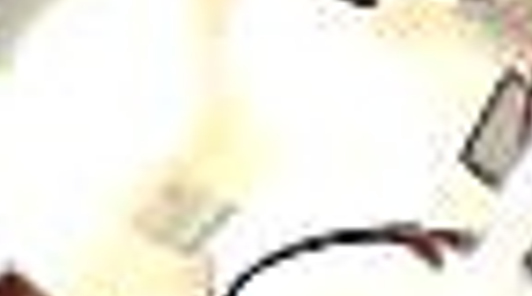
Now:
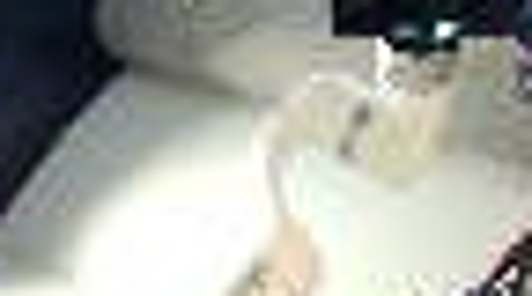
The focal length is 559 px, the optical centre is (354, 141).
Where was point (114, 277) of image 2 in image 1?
[66, 82]
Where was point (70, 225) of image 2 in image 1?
[25, 24]
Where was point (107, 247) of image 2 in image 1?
[61, 51]
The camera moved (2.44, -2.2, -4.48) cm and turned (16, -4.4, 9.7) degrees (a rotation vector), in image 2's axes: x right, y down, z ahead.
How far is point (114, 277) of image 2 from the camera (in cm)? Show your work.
Same point in image 1: (66, 82)
Lens distortion: too large to triangulate
Depth by eye ≈ 227.5 cm
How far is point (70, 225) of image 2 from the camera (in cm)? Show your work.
Same point in image 1: (25, 24)
Lens distortion: too large to triangulate
Depth by eye ≈ 245.7 cm
